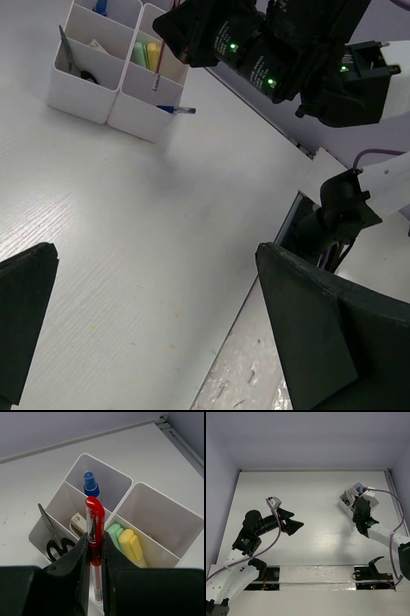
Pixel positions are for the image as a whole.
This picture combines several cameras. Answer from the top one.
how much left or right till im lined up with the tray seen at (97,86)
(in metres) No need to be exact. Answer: left: 0.09 m
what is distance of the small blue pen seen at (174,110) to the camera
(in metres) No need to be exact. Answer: ~0.51 m
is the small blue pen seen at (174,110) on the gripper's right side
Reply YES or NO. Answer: YES
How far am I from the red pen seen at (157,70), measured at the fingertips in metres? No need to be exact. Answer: ~0.43 m
